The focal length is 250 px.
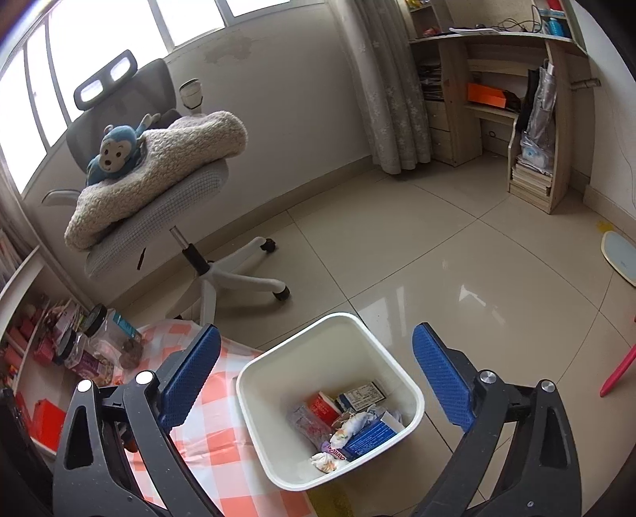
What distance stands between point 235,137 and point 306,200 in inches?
33.41

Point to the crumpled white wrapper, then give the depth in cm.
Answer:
[350, 428], 37.2 cm

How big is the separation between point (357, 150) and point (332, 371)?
1.21 metres

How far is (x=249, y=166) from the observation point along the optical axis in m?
1.15

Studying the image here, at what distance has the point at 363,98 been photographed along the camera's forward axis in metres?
0.97

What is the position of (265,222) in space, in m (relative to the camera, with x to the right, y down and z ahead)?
(-0.287, -0.207, 1.312)

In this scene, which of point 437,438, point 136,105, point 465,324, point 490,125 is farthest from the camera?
point 490,125

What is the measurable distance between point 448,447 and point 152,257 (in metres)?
1.53

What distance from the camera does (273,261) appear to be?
39.85 inches

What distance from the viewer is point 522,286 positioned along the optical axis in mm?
531

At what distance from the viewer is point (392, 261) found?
79.7 centimetres

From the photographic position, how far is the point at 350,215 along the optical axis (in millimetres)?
1078

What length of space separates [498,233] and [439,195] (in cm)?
34.8

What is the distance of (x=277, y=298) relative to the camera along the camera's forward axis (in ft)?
2.73

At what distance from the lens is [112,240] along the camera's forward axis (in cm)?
41.2

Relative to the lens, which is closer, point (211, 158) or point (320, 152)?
point (211, 158)

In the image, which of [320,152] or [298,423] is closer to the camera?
[298,423]

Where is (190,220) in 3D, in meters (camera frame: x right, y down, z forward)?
(-0.682, -0.212, 1.169)
